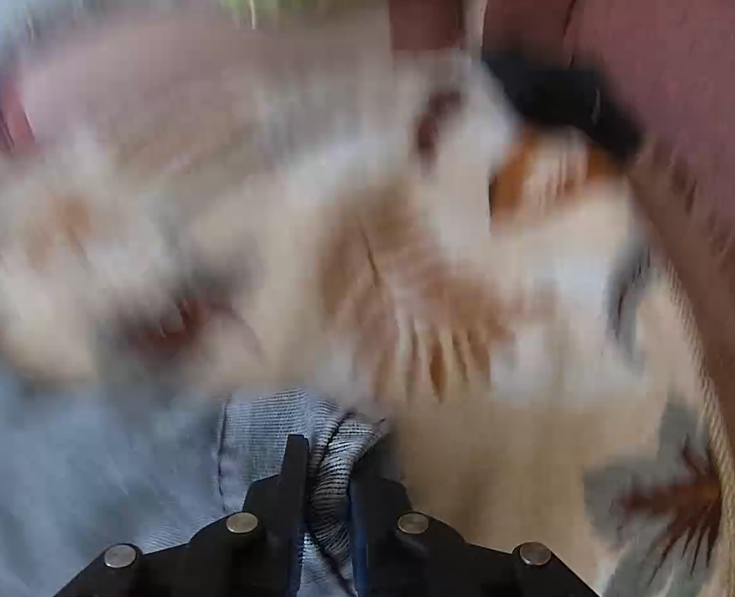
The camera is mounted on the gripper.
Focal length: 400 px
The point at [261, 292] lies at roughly 246 mm from the camera.
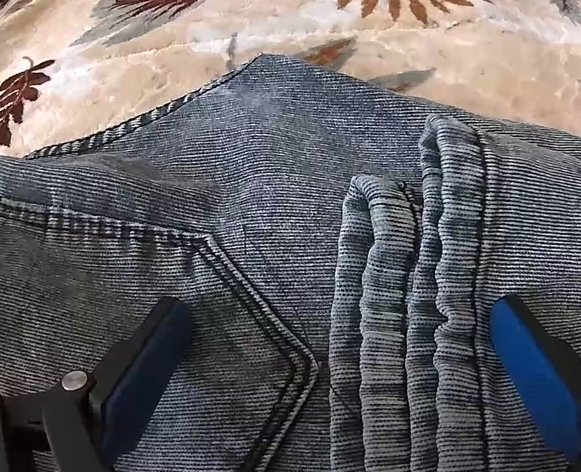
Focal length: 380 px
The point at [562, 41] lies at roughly 175 mm from the camera.
